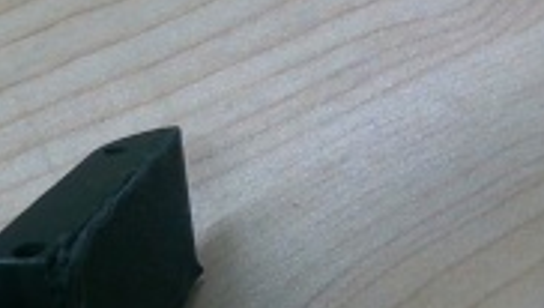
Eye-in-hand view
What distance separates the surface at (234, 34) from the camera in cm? About 14 cm.
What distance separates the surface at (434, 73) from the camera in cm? About 12 cm.
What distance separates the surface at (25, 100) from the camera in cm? About 14 cm.
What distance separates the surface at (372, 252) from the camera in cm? About 11 cm.
